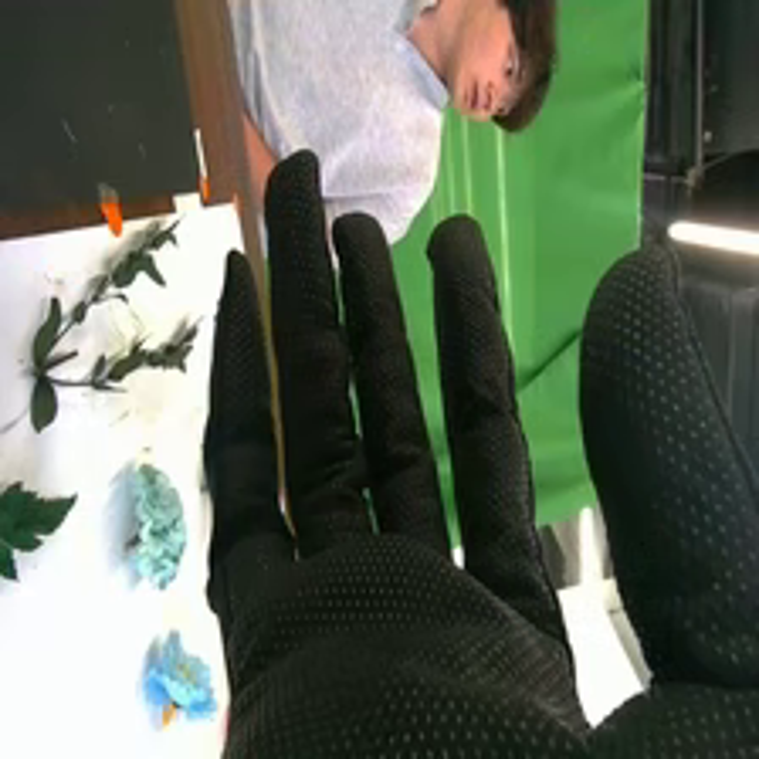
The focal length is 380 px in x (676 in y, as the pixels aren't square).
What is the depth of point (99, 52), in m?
0.24
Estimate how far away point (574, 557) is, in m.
3.93
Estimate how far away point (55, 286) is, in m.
0.20
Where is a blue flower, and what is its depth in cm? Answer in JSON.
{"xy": [160, 543], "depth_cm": 23.4}
